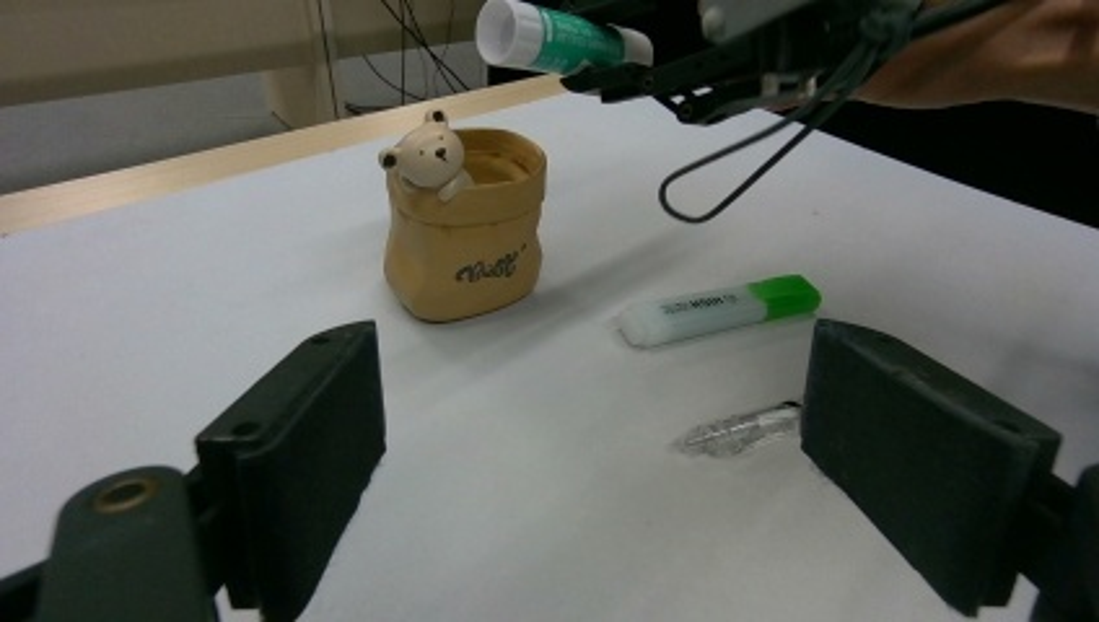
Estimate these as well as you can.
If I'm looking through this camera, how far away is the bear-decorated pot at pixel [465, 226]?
Roughly 25.8 centimetres.
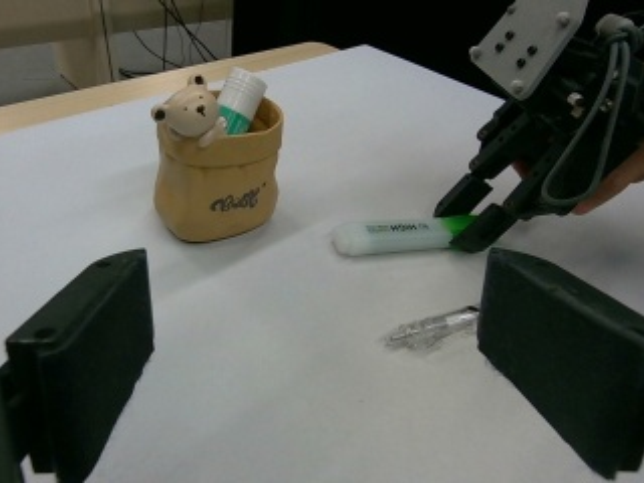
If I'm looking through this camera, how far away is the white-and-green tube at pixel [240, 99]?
Roughly 27.0 centimetres.
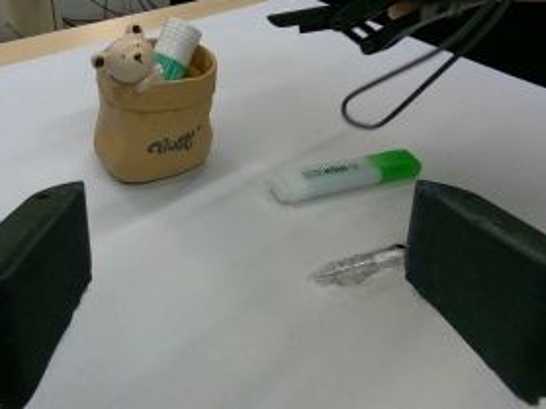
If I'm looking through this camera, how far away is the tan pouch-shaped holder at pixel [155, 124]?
Roughly 26.5 centimetres.
